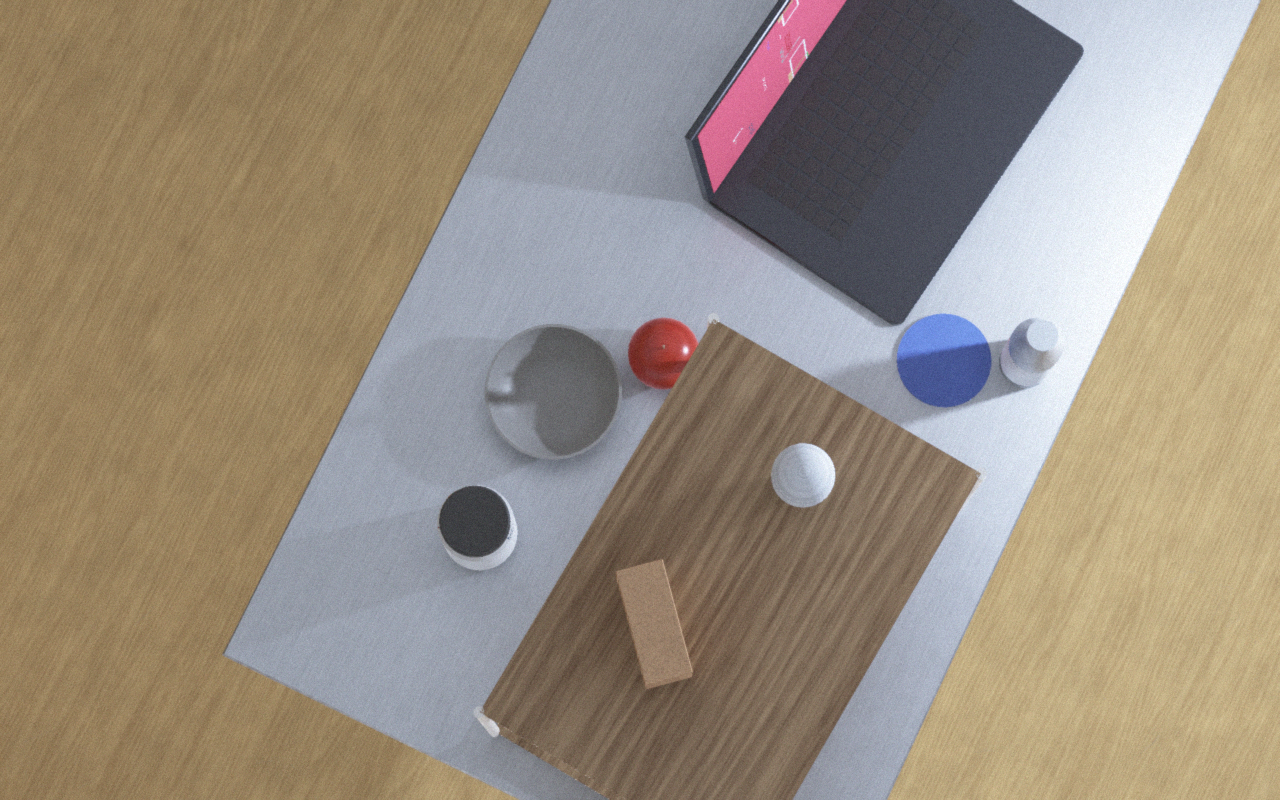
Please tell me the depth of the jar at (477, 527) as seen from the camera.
Around 10.5 ft.

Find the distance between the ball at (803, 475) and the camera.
Around 9.7 ft.

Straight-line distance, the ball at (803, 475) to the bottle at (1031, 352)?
Around 1.1 ft.

